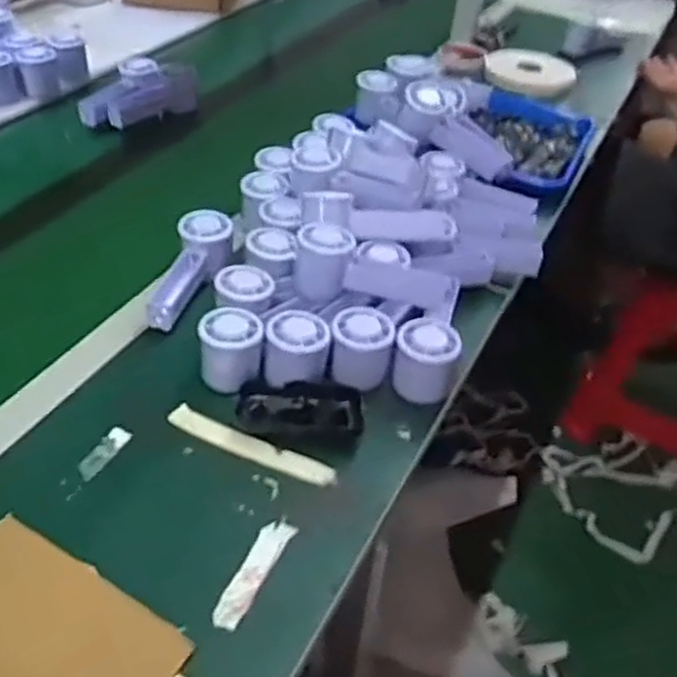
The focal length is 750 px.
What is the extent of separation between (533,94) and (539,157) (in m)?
0.337

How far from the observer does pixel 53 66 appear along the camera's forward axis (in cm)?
108.8

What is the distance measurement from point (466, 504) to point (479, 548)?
0.232 metres

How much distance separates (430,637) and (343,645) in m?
0.464

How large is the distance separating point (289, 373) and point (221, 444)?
0.294ft

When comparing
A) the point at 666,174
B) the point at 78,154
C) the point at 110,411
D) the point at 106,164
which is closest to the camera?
the point at 110,411

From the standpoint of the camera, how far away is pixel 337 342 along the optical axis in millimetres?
672

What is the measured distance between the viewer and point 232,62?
1682mm

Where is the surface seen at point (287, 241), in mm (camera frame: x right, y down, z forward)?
(-52, -98, 755)

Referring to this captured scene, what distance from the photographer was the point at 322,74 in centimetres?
171.9

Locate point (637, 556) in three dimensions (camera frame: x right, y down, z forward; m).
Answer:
(0.575, 0.420, 1.488)

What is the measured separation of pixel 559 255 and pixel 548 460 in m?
0.444

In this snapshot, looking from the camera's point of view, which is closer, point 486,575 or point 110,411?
point 110,411

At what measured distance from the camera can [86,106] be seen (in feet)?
3.344

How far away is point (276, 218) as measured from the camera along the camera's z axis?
812mm

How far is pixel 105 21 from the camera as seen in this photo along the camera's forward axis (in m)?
1.347

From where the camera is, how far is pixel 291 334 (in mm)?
661

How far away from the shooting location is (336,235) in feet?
2.387

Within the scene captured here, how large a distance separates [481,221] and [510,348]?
93.2cm

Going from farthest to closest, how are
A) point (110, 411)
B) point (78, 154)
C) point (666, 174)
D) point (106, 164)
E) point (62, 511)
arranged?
point (666, 174), point (106, 164), point (78, 154), point (110, 411), point (62, 511)

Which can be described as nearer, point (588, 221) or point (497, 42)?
point (497, 42)

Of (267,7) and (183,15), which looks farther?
(267,7)

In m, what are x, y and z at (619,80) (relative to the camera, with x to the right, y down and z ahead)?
(0.517, -0.478, 1.411)
